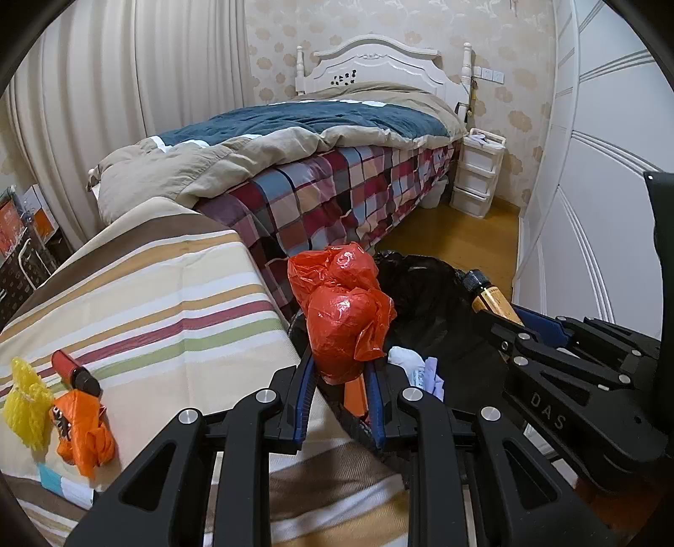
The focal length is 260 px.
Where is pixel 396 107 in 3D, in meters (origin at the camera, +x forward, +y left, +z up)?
(1.169, -0.323, 0.978)

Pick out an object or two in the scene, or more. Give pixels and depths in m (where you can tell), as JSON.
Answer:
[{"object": "yellow mesh", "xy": [28, 404]}, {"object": "red lighter", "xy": [76, 370]}, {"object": "bottle", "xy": [491, 295], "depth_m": 0.150}, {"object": "crumpled red plastic bag", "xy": [341, 312], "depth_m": 0.100}, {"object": "orange bag", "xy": [82, 429]}, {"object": "black-lined trash bin", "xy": [426, 290], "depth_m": 0.336}]

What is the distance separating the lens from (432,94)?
1.277 metres

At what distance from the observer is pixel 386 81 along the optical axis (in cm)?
151.4

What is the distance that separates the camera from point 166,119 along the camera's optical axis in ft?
4.221

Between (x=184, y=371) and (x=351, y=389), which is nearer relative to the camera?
(x=184, y=371)

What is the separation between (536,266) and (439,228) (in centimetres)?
70.2

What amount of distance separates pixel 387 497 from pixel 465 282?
143 millimetres

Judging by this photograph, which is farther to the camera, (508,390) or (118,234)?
(118,234)

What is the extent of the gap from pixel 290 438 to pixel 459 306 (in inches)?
12.20

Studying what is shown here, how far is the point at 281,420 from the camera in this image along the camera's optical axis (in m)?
0.069

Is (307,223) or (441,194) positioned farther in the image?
(441,194)

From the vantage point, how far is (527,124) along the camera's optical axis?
3.838ft

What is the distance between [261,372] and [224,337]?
4.0 cm

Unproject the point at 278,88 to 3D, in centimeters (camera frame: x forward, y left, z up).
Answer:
(193.4, 58.5, 189.2)

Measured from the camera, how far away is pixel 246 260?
227mm

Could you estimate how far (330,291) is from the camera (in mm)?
111

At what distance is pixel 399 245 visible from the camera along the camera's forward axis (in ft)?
4.232
